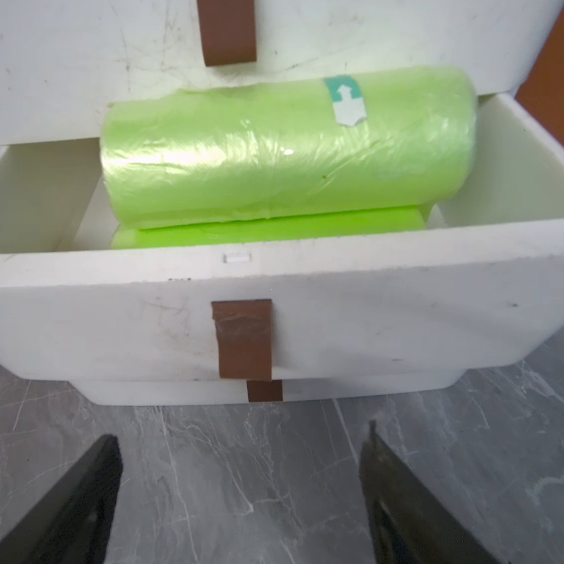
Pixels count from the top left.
Query: length the top roll please
Answer in meters. Reply in plain English.
Result: The maximum extent of the top roll is roughly 0.131 meters.
Query: how far the bottom drawer near (451,297) from the top roll near (252,152)
Answer in meters. Reply in plain English.
Result: A straight line from the bottom drawer near (451,297) to the top roll near (252,152) would be 0.083 meters long.
Query: For this image, determine the depth of the top roll. Answer in meters. Reply in plain English.
Result: The photo places the top roll at a depth of 0.118 meters.
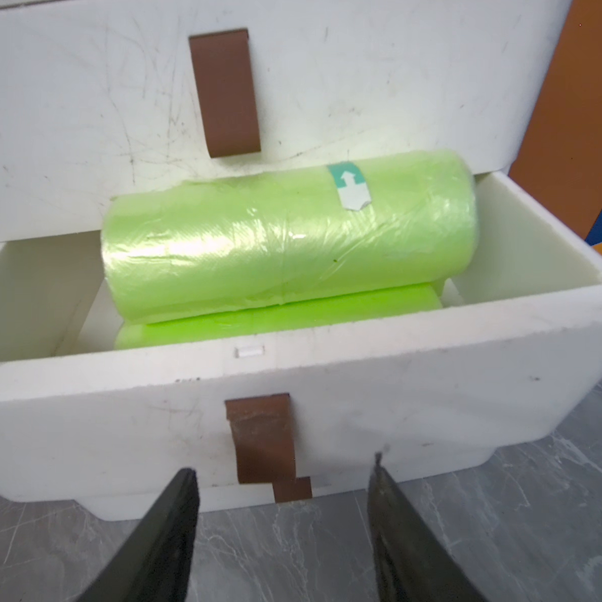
Query: For this image, determine the depth of the top roll. Answer in meters. Reply in plain English.
Result: The photo places the top roll at a depth of 0.118 meters.
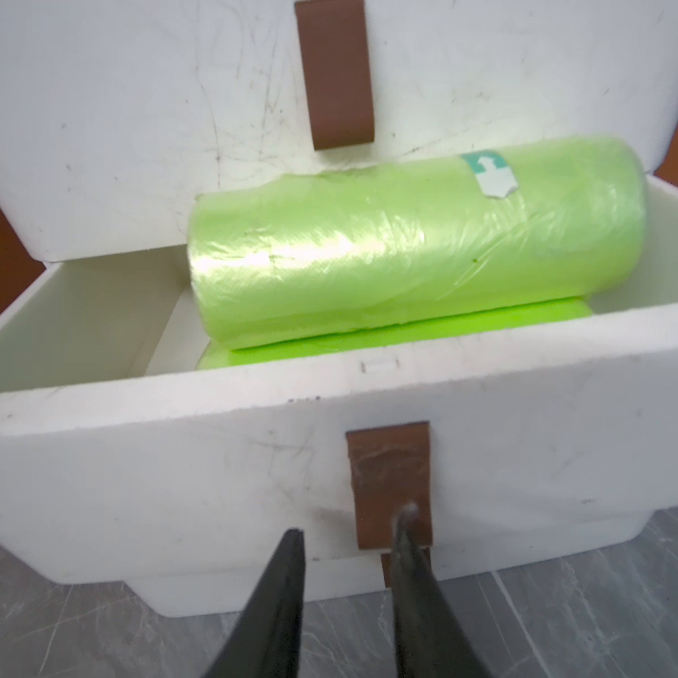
Query: For this image, determine the depth of the top roll. Answer in meters. Reply in plain English.
Result: The photo places the top roll at a depth of 0.107 meters.
